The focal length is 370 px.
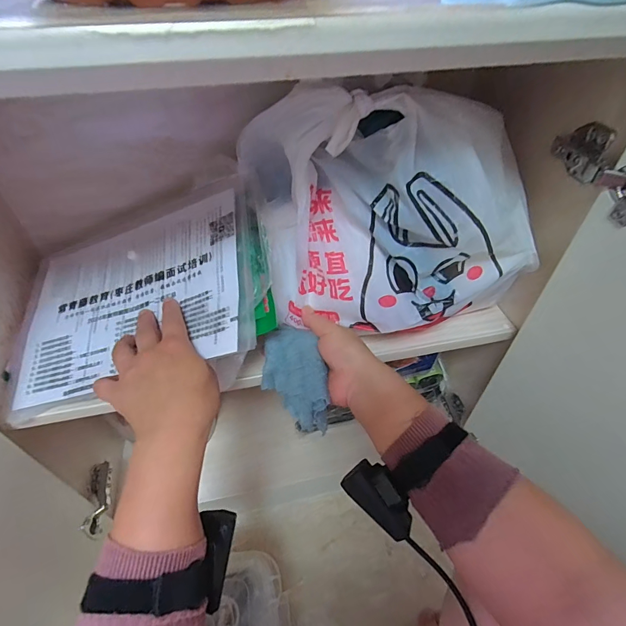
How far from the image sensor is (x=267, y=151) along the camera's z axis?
37.5 cm

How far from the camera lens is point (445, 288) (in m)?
0.411

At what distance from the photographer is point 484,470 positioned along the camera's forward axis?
0.305 metres

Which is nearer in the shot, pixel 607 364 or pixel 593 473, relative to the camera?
pixel 607 364

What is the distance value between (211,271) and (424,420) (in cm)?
26.8

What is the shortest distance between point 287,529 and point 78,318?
0.550 m

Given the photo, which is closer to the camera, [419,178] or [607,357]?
[419,178]

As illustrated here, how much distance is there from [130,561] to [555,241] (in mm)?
513

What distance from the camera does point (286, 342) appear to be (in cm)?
41.6

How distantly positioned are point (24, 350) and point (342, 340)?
392mm

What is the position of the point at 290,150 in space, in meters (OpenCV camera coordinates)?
(-0.021, -0.154, 0.349)

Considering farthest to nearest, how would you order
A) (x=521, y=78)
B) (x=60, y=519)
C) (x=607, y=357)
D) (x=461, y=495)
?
(x=60, y=519) → (x=521, y=78) → (x=607, y=357) → (x=461, y=495)

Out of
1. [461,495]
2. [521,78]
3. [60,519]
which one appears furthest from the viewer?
[60,519]

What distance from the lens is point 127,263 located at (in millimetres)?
457

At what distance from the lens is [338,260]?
1.352 ft

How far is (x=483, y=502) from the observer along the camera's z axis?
293 mm

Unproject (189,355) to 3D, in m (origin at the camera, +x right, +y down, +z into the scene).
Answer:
(-0.113, 0.039, 0.336)

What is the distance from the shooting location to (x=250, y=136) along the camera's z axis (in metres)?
0.384

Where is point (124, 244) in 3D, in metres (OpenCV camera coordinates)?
(-0.241, -0.088, 0.469)

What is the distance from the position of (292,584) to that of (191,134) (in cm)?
75.5

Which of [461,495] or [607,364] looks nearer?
[461,495]

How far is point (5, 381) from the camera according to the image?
43.7 cm

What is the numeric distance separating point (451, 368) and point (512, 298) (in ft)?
0.811
